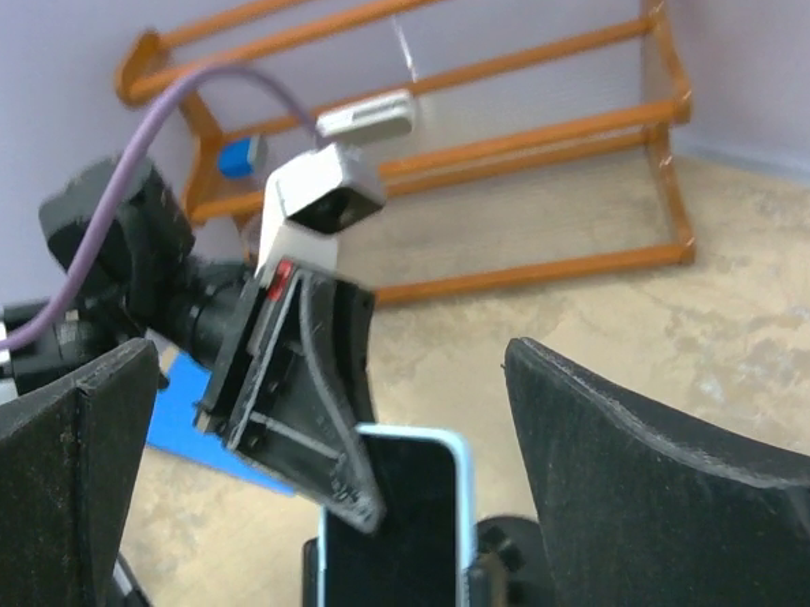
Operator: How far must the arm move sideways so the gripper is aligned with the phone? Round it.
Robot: 3 cm to the right.
